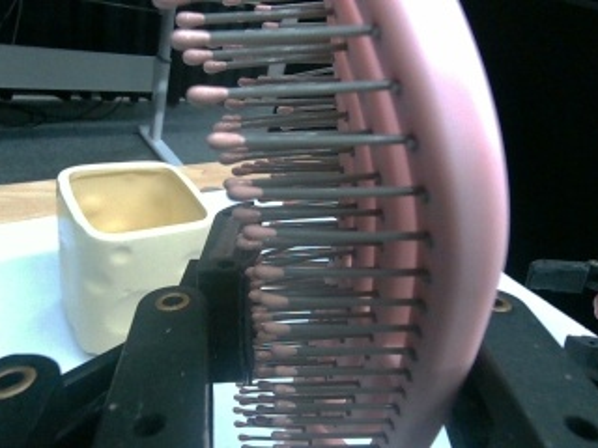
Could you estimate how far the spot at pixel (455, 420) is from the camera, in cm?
Close to 7.1 centimeters.
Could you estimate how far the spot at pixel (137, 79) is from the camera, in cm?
Close to 169.4 centimeters.
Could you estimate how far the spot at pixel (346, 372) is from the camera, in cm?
Close to 7.3 centimeters.
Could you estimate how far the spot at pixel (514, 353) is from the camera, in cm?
Close to 6.4 centimeters.
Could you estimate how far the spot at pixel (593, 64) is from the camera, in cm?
Close to 81.4 centimeters.
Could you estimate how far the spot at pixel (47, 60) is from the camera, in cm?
Close to 142.8 centimeters.
